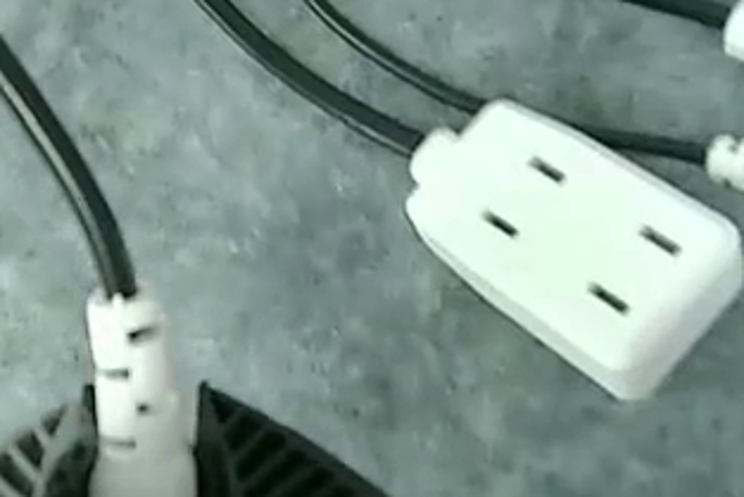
The maximum extent of the white plug at pixel (x=619, y=269) is roughly 0.056 m.
The white plug at pixel (x=619, y=269) measures 0.031 m across.
The distance from the camera to the white plug at pixel (x=619, y=269) comes out to 0.170 m.
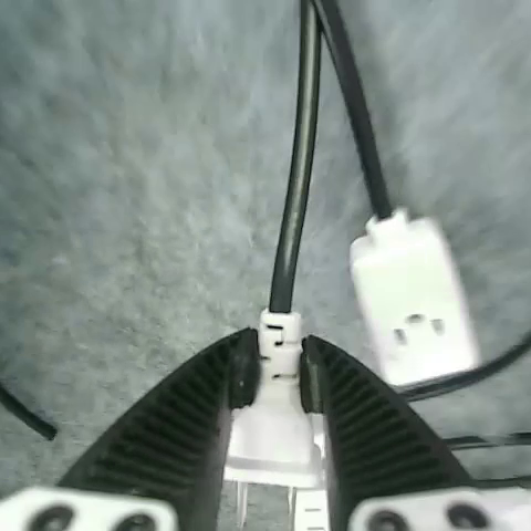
The distance from the camera to the white plug at pixel (x=405, y=271) comes out to 0.140 m.
